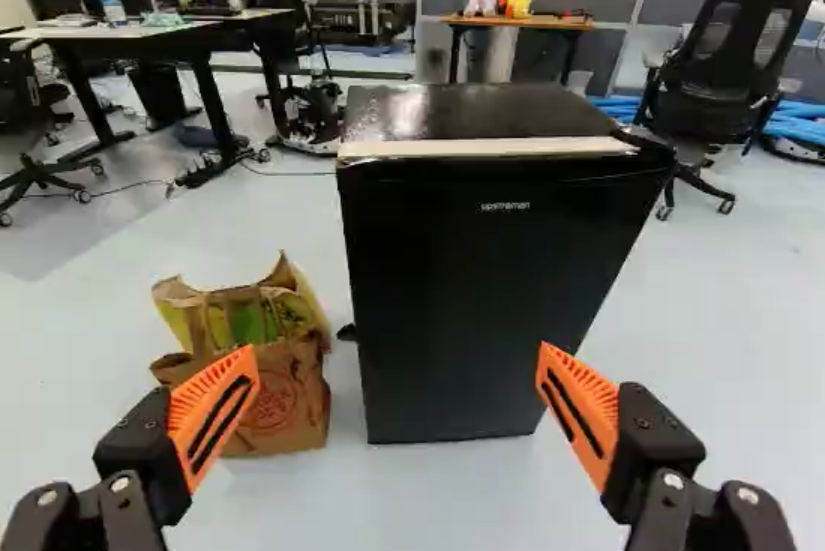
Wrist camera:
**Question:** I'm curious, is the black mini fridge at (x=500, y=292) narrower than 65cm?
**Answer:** Yes.

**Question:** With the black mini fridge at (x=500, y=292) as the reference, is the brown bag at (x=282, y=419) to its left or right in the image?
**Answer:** Left.

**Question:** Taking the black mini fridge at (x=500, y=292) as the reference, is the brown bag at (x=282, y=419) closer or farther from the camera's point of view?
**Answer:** Farther.

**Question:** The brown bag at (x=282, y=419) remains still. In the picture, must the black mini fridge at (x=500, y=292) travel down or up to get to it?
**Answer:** Down.

